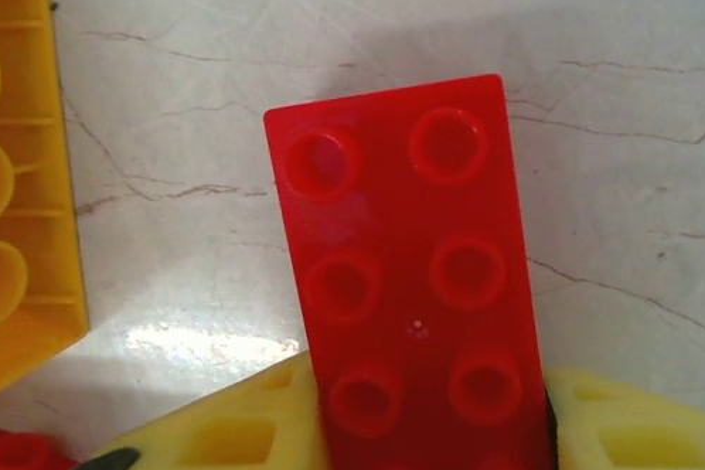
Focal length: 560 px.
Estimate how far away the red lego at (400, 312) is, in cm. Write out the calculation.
True span ≈ 2.9 cm
Opposite edges: (307, 328), (530, 292)
Apparent span = √((530 - 307)² + (328 - 292)²) = 226 px
Distance from the camera = focal length × true span / apparent span = 560 × 2.9 / 226 = 7.2 cm
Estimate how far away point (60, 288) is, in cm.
9.8
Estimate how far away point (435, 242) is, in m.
0.07
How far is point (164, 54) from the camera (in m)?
0.09
